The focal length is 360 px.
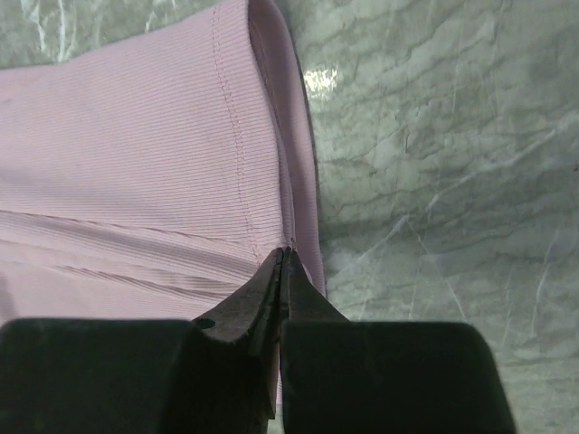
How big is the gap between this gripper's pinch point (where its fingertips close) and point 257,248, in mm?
29

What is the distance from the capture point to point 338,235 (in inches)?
6.55

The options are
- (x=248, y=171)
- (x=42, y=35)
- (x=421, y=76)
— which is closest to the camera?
(x=421, y=76)

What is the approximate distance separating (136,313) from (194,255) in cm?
7.1

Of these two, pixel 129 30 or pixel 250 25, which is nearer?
pixel 250 25

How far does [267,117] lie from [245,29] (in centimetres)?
3.4

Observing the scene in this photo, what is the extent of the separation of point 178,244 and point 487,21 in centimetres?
17.2

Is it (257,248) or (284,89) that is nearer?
(284,89)

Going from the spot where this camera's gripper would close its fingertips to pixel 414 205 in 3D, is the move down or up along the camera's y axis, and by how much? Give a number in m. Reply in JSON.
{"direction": "up", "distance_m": 0.022}

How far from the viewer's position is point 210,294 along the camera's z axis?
7.83 inches

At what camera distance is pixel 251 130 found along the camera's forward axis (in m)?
0.155

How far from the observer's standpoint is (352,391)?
0.098ft

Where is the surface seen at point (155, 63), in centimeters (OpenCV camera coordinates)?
(-6.4, -6.8, 15.9)

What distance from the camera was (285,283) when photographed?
10.7 cm

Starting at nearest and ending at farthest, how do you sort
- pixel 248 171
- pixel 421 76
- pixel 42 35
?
pixel 421 76 → pixel 248 171 → pixel 42 35

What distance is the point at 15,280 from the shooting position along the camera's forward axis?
10.24 inches

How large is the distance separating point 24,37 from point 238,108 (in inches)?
5.28

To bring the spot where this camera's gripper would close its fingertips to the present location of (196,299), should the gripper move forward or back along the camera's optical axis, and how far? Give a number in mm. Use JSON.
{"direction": "forward", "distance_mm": 53}

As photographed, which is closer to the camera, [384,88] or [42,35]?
[384,88]

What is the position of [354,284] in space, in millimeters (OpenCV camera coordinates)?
(28, 33, 172)

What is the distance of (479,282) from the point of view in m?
0.152

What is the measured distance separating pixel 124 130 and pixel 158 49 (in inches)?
1.89

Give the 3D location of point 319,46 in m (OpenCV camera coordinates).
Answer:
(0.009, -0.068, 0.143)

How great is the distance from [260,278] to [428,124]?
0.089 m

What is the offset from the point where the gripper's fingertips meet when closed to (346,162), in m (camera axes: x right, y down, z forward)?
(0.027, -0.041, 0.005)

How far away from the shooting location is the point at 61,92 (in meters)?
0.189

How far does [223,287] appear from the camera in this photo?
7.62 inches
